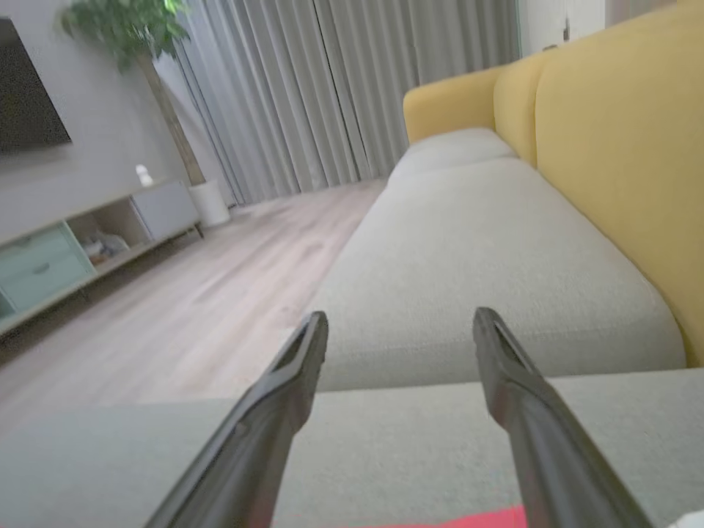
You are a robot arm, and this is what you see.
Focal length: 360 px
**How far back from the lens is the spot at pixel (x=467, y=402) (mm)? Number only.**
317

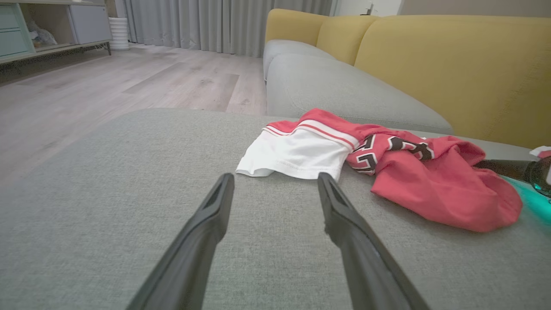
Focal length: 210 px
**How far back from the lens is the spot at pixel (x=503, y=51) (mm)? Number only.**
563

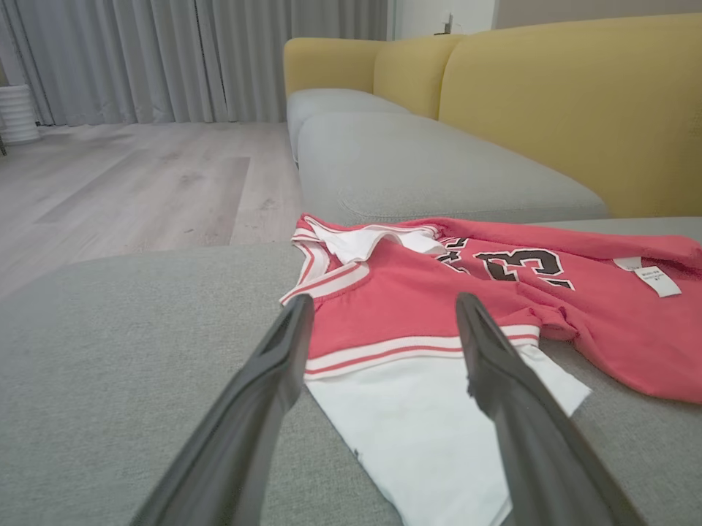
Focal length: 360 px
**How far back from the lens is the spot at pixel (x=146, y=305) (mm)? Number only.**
300

